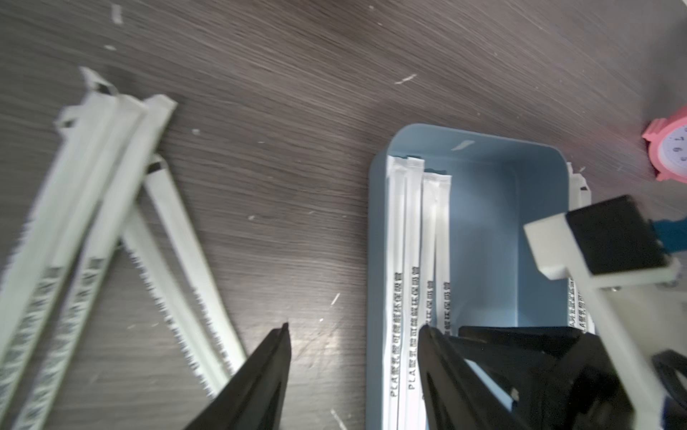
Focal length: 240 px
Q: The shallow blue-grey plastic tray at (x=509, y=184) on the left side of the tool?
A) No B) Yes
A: A
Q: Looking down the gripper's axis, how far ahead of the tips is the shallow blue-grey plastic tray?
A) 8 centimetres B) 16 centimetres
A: B
